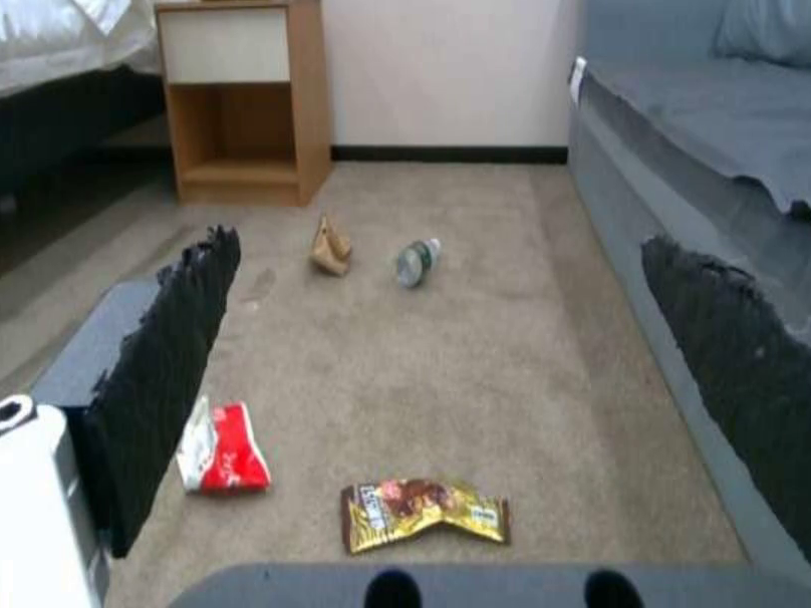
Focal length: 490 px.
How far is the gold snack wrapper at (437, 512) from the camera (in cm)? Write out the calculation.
Physical size: about 20.7 cm
Edges: (341, 519), (508, 507)
Apparent size = sqrt((508 - 341)^2 + (519 - 507)^2) = 167 px
Depth = focal length * physical size / apparent size = 490 * 20.7 / 167 = 60.7 cm
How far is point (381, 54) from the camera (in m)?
1.688
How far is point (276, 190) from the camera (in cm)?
144.9
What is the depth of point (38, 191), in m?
1.647
